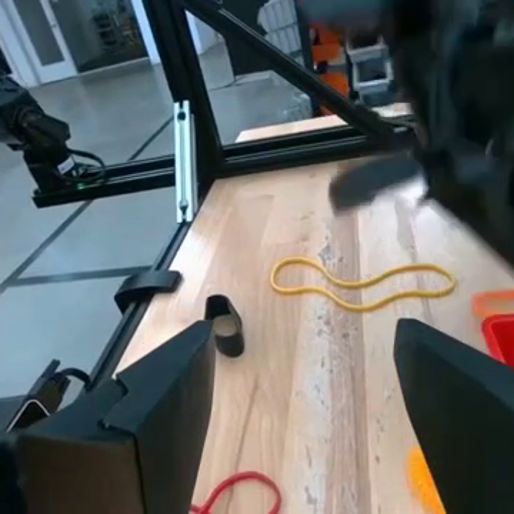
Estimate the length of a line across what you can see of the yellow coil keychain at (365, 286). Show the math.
Actual size: about 14.5 cm
Edges: (270, 281), (451, 291)
Size in the image = sqrt((451 - 270)^2 + (291 - 281)^2) = 181 px
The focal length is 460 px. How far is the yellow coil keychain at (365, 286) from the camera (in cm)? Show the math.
Distance = focal length * actual size / size in the image = 460 * 14.5 / 181 = 36.9 cm
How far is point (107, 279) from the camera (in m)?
2.135
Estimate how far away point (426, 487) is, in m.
0.222
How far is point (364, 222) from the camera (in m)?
0.446
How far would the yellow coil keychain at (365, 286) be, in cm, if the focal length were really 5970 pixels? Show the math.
Distance = focal length * actual size / size in the image = 5970 * 14.5 / 181 = 478.3 cm
